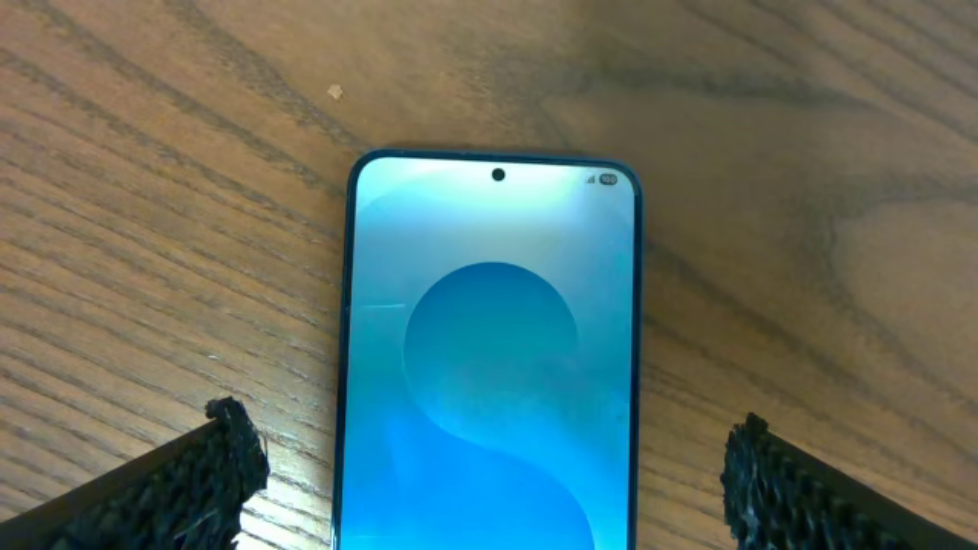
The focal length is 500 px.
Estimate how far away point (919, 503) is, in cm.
14.3
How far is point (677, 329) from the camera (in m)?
0.139
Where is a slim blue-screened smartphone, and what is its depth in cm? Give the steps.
Location: (486, 411)
Endpoints: (341, 349), (637, 358)
Apparent size = sqrt((637 - 341)^2 + (358 - 349)^2) = 296 px
Physical size ≈ 7.6 cm
Distance from the camera = focal length * physical size / apparent size = 500 * 7.6 / 296 = 12.8 cm
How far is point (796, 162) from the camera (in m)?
0.145
